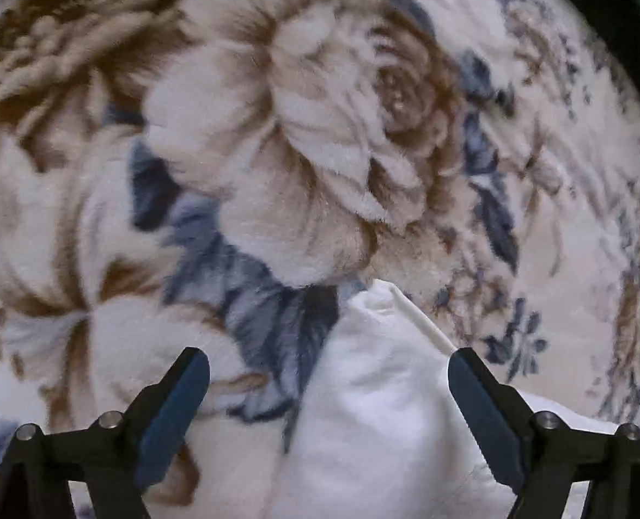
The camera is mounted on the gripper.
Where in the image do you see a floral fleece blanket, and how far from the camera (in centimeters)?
column 270, row 133, 13.8 centimeters
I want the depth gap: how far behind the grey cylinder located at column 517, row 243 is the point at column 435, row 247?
No grey cylinder in view, so I can't say.
